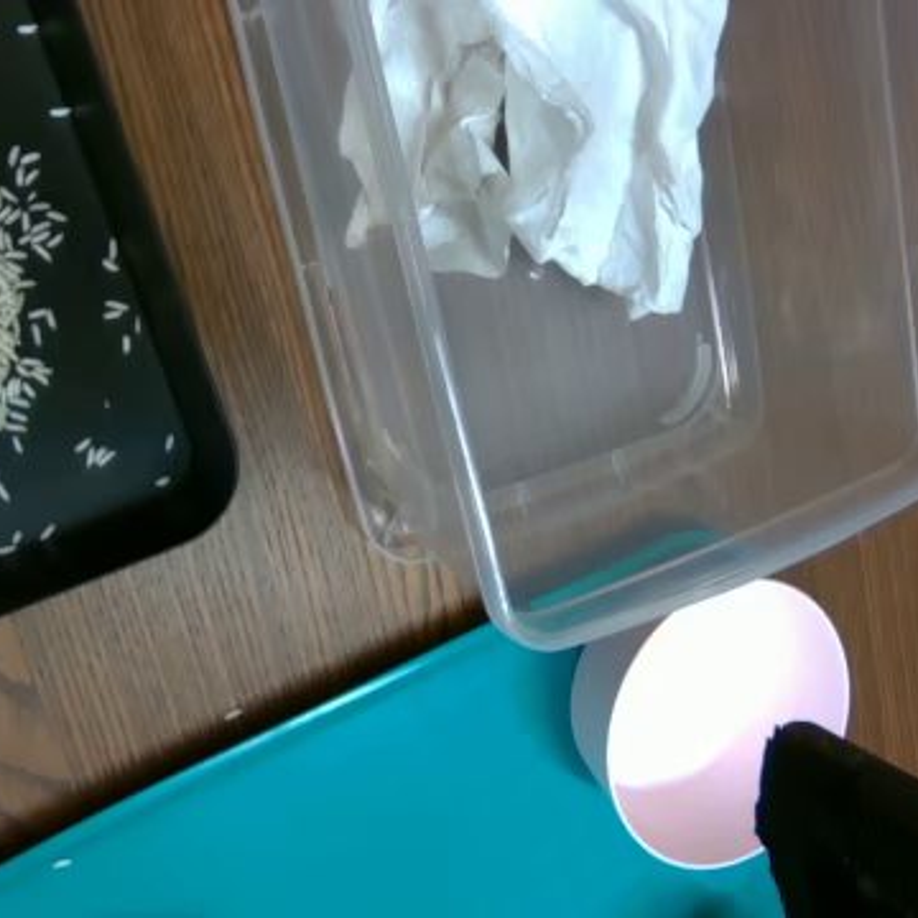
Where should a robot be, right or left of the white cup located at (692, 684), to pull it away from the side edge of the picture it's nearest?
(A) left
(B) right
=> A
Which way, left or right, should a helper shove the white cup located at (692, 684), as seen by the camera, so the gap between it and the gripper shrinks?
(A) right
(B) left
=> B
